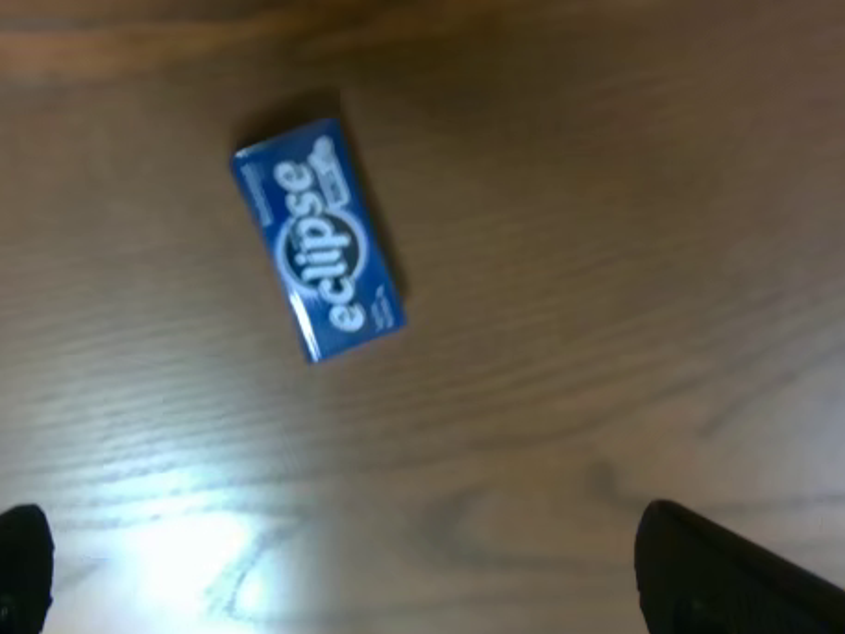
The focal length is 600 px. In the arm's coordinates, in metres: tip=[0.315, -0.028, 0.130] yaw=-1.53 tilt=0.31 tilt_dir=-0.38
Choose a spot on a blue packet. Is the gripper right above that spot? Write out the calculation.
Blue packet: at (293, 169)
Spot straight below the gripper: (290, 364)
Gap right in the picture ≈ 0.001 m
Gap up in the picture ≈ 0.072 m
Picture right, in the arm's axes = (cos(yaw), sin(yaw)) = (cos(-1.53), sin(-1.53)) = (0.041, -0.999)
Picture up, in the arm's axes = (-sin(yaw), cos(yaw)) = (0.999, 0.041)
Move = gap right · picture right + gap up · picture up = 0.001 · (0.041, -0.999) + 0.072 · (0.999, 0.041) = (0.072, 0.002) m
Goal = tip + move = (0.315, -0.028) + (0.072, 0.002) = (0.387, -0.026) m
Length of the move = √(0.072² + 0.002²) = 0.072 m
Lined up (within 0.02 m)? 0.072 ≥ 0.02, so no
